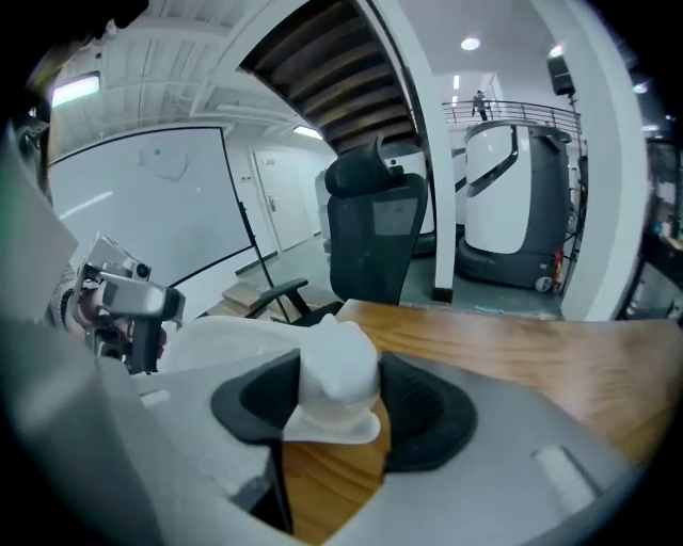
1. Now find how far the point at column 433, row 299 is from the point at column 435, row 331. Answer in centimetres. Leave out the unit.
77.7
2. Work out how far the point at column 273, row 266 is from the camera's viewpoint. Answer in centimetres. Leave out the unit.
231.4
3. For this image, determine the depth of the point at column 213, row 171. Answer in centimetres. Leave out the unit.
69.6
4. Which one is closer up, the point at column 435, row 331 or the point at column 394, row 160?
point at column 435, row 331
